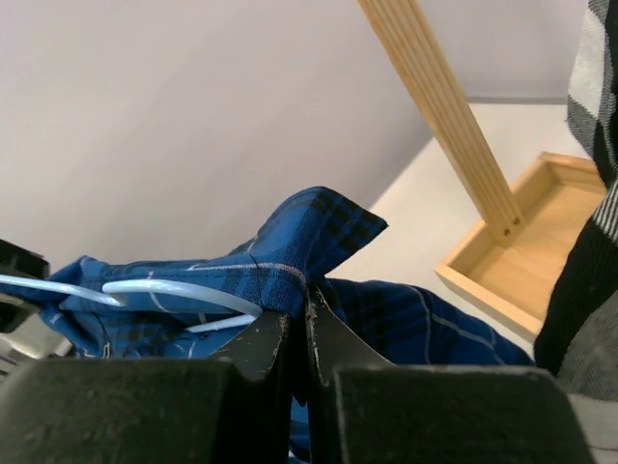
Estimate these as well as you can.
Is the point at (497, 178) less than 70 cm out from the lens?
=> yes
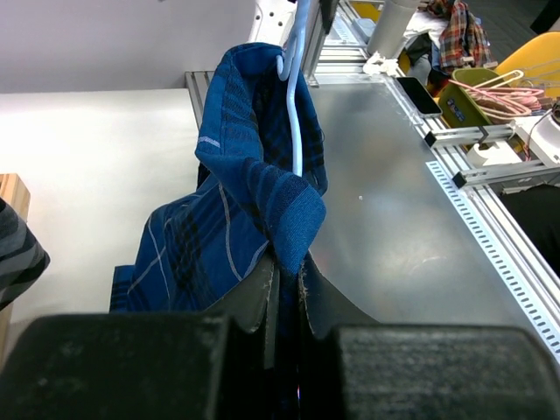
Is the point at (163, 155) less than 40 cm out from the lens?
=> no
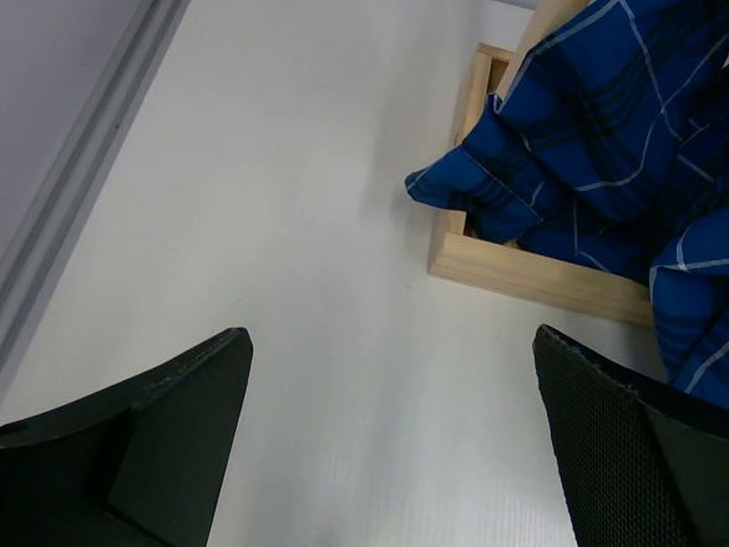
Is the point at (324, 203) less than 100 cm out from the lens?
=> yes
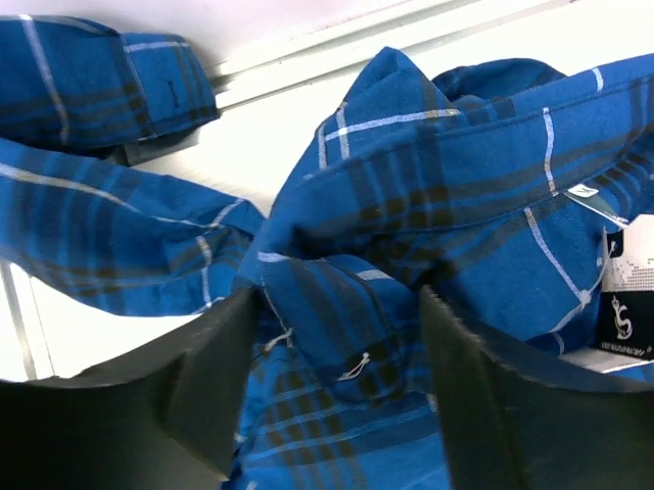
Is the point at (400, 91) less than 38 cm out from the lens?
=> yes
